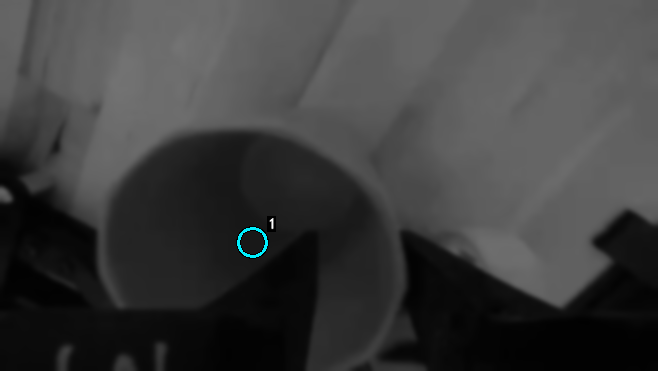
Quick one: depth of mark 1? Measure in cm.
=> Approx. 15.3cm
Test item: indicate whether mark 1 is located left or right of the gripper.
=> Left
